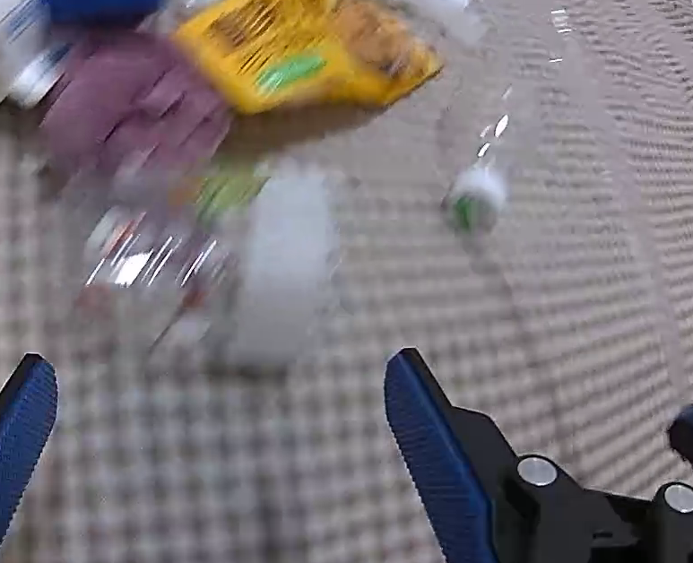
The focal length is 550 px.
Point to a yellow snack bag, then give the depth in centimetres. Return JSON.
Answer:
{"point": [298, 43], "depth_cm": 24.5}
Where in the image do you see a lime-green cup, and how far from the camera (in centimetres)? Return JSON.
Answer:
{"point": null, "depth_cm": null}
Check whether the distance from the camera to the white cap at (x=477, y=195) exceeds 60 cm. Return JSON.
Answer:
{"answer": false}
